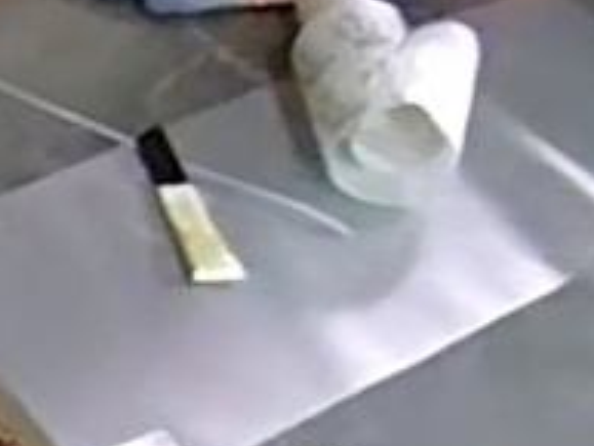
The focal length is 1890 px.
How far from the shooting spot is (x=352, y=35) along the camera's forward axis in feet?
3.079

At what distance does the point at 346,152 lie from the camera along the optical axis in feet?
3.029

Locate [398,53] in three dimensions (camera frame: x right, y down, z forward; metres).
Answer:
(0.048, -0.081, 0.916)

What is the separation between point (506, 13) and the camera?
102.1 cm

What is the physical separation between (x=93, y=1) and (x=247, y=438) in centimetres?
29.5

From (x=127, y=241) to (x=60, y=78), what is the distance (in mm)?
127

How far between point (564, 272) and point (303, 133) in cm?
14.3

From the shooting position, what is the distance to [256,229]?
89.9 cm

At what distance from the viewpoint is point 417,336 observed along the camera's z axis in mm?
860

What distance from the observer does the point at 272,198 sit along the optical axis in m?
0.914

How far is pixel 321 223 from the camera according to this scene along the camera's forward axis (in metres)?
0.906

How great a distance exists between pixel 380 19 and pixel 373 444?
0.238 metres

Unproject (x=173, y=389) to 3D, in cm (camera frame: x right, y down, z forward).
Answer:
(-5.4, 7.3, 83.9)

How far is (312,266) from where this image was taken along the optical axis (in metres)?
0.885

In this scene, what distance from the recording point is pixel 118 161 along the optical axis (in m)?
0.907

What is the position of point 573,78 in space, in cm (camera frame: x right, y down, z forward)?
(14.4, -7.6, 101.5)

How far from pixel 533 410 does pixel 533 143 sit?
0.186 metres

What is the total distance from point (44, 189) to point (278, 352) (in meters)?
0.137
